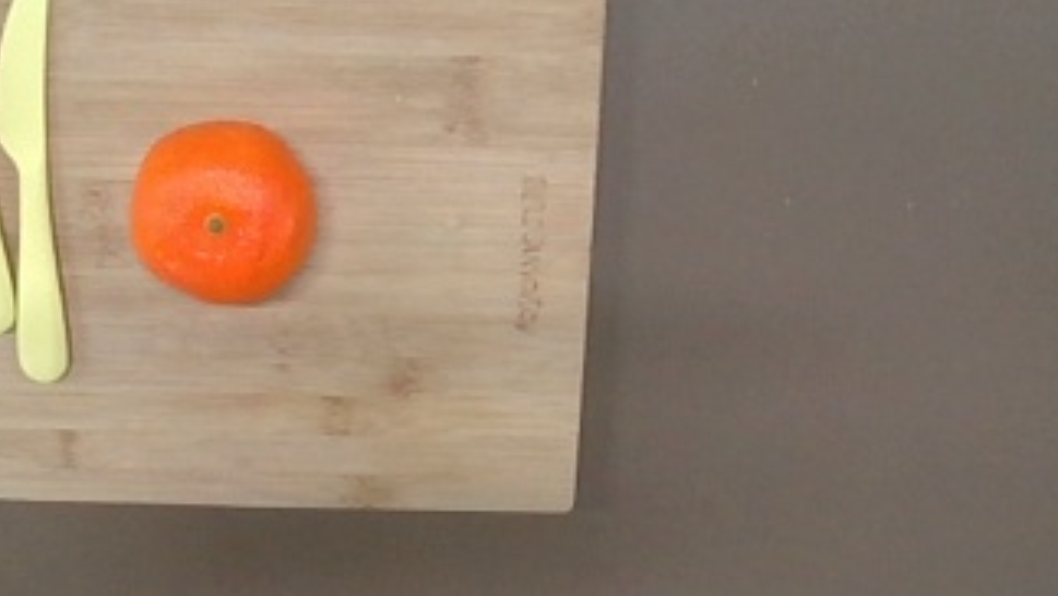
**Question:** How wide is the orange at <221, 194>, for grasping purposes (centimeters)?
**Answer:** 7.2 cm

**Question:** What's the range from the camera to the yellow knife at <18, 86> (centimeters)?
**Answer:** 52.9 cm

